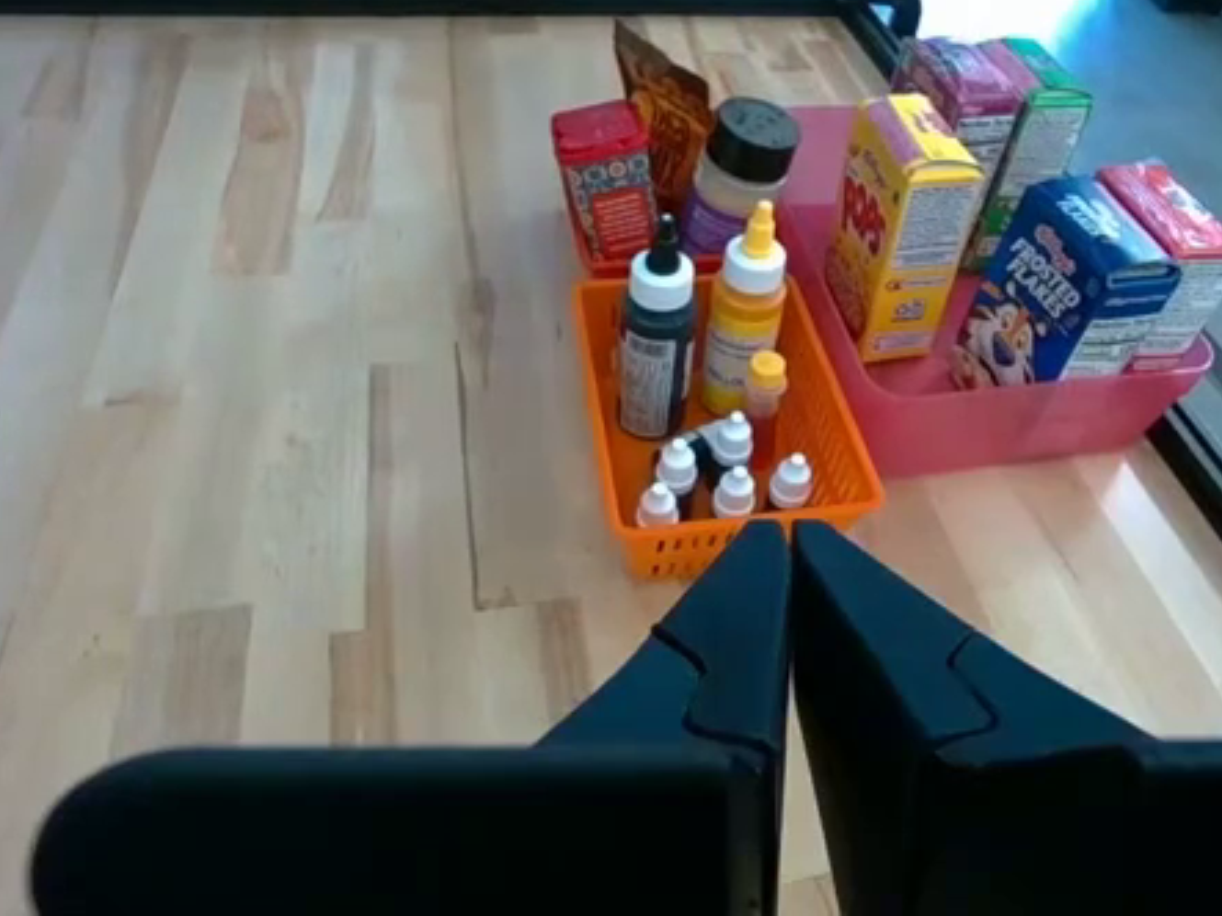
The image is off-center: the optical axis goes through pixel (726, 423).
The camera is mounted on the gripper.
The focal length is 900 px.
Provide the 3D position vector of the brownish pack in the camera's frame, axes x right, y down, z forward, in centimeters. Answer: [-3.1, -17.9, 48.6]
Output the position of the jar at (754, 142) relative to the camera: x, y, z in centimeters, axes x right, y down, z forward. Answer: [1.7, -13.3, 43.4]
